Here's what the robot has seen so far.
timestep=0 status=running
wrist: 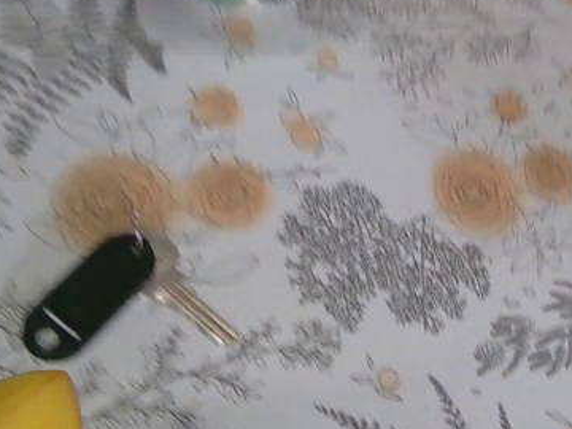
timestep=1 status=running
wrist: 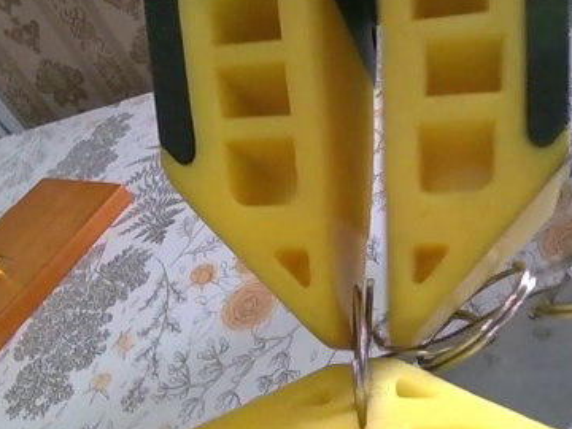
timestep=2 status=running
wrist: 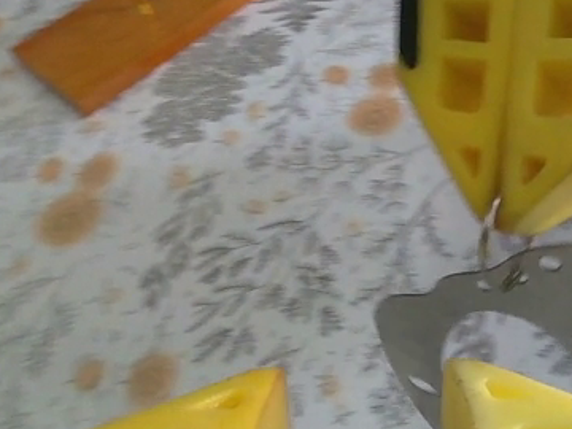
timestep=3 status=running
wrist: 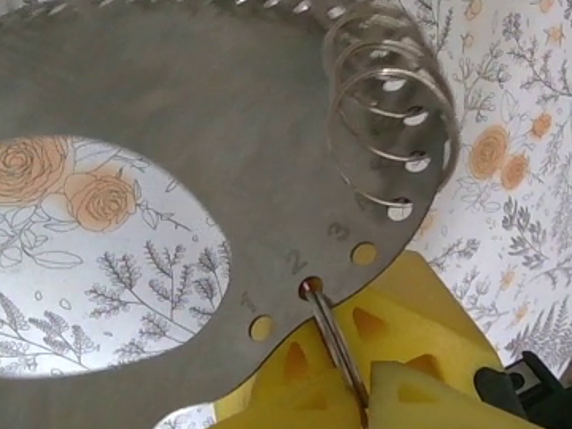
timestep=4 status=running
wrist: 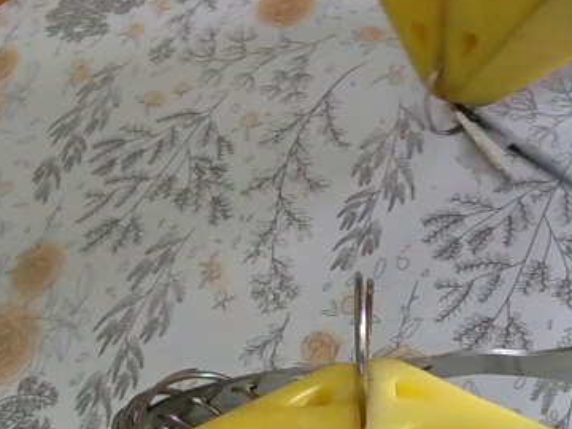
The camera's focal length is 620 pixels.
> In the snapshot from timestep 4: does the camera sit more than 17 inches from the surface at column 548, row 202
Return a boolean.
false
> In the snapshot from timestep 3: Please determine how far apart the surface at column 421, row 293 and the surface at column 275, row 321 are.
About 1.0 inches apart.
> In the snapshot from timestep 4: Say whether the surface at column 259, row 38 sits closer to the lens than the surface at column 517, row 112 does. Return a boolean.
false
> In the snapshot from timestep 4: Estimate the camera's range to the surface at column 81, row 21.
About 17.5 inches.
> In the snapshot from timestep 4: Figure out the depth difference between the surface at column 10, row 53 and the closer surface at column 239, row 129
The surface at column 10, row 53 is 3.2 inches farther back.
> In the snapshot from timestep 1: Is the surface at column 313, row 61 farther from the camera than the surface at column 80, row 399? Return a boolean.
false
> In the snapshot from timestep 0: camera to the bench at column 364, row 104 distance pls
I'd estimate 10.7 inches.
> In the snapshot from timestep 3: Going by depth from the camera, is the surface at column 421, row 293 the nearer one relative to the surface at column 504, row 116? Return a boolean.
true
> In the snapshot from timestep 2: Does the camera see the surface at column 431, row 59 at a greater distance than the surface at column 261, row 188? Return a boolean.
false
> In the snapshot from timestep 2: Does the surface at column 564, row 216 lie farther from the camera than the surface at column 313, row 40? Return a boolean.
false
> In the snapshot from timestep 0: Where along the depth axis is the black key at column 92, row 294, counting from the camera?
It's 8.3 inches away.
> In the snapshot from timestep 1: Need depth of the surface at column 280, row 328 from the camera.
Around 15.1 inches.
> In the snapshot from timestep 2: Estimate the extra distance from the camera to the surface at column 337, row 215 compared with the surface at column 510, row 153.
By about 10.8 inches.
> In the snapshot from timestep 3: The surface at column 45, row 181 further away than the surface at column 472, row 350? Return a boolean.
true
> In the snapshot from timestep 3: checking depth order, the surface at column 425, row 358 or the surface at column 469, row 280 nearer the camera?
Looks like the surface at column 425, row 358.
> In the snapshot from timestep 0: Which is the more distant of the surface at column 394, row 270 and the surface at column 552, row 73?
The surface at column 552, row 73 sits farther back.
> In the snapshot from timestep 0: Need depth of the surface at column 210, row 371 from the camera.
8.4 inches from the camera.
